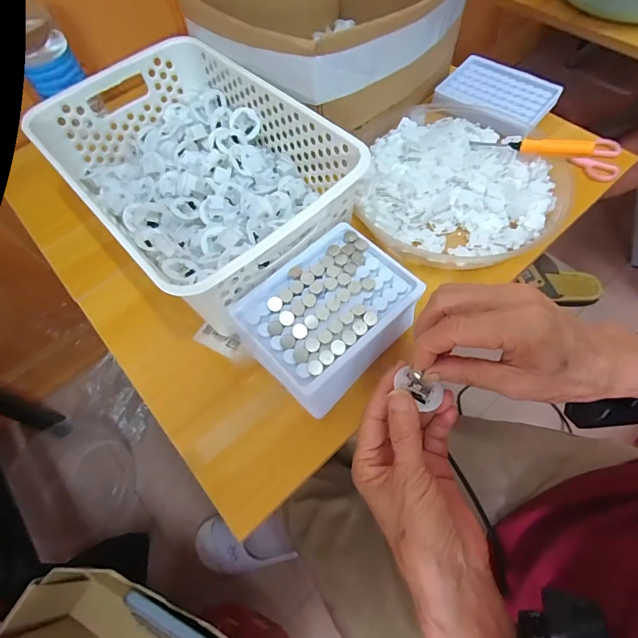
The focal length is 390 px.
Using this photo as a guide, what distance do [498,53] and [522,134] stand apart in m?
1.129

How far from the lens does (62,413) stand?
2.826 feet

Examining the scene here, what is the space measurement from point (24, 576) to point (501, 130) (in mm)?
730

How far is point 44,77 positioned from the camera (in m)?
0.467

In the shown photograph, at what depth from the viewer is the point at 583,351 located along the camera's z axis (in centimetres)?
21.8

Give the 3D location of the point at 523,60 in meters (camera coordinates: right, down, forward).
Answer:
(0.694, -0.875, 1.324)

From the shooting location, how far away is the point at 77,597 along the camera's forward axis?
1.363 ft

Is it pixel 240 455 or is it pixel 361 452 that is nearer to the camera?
pixel 361 452

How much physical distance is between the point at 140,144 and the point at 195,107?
0.078 m

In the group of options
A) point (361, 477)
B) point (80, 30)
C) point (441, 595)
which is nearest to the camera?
point (441, 595)

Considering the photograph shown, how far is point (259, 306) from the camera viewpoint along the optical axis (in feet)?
1.044

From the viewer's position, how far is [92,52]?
0.543 m

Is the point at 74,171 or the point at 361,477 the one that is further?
the point at 74,171

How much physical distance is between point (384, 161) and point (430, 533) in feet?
1.262

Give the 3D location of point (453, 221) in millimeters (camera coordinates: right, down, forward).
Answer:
(147, -106, 427)

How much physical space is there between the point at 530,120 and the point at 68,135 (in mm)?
530

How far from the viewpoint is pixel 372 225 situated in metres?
0.400

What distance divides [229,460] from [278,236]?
0.628 feet

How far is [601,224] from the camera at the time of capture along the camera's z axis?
92.3cm

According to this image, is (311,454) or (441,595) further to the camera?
(311,454)

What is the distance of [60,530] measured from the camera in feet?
2.395

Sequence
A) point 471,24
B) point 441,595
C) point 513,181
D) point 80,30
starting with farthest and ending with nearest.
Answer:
point 471,24, point 80,30, point 513,181, point 441,595

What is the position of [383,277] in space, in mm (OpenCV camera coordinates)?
(53, -34, 323)
